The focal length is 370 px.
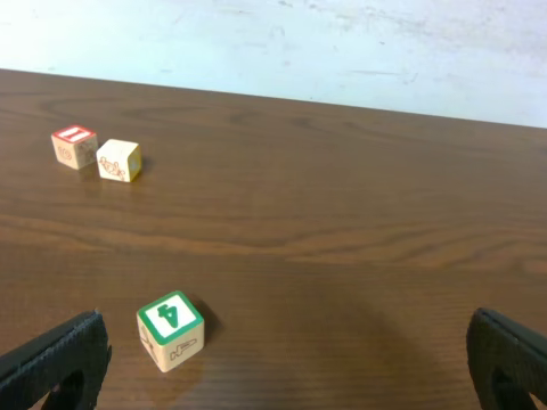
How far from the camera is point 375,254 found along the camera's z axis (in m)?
0.329

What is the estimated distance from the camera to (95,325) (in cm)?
9.3

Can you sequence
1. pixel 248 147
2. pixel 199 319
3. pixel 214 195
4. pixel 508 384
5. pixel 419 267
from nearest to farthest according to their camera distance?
pixel 508 384, pixel 199 319, pixel 419 267, pixel 214 195, pixel 248 147

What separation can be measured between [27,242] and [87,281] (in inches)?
2.64

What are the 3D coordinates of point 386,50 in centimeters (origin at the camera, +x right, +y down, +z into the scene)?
(17.5, -23.8, 56.4)

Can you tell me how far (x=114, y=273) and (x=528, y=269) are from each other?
362 millimetres

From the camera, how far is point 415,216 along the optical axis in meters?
0.380

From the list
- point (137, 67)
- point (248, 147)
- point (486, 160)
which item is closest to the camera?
point (248, 147)

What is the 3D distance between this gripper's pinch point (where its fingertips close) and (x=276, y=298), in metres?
0.186

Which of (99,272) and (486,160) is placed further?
(486,160)

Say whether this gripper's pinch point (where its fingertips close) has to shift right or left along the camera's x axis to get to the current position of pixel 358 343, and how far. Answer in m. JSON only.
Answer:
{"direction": "right", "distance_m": 0.057}

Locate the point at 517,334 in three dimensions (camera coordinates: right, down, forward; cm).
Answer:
(5.1, 2.7, 7.6)

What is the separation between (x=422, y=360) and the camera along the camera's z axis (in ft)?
0.824

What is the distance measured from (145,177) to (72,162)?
0.071m

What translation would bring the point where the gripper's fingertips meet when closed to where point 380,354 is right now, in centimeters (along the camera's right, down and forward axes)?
(7.1, 6.8, 15.6)

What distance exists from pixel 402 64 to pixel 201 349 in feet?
1.721

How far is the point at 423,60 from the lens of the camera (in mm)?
572

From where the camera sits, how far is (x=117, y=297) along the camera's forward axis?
0.262 meters

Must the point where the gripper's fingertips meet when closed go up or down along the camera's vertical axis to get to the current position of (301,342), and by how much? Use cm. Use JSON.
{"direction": "down", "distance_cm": 5.9}

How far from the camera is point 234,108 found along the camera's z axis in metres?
0.530

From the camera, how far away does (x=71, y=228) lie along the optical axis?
12.13 inches

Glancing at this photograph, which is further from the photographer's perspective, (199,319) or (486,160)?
(486,160)

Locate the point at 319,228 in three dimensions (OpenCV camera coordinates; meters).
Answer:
(0.044, 0.022, 0.348)

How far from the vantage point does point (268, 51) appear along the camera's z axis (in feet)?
1.850

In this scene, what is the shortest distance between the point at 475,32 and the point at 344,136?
0.271 m

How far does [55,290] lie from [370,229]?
26.7 cm

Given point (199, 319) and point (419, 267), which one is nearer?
point (199, 319)
